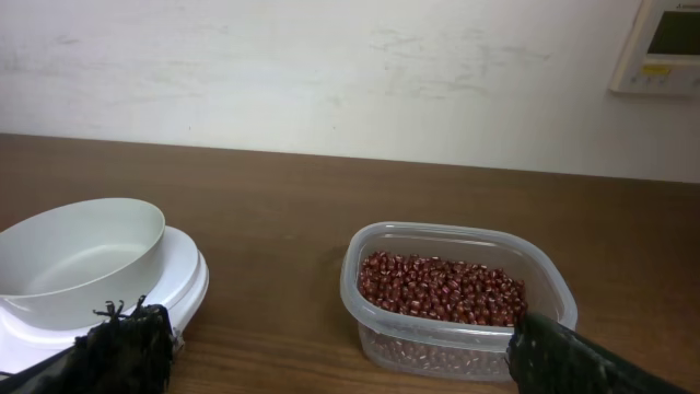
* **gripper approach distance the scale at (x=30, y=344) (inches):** 4.3
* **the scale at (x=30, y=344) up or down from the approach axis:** down
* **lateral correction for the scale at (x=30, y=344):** left
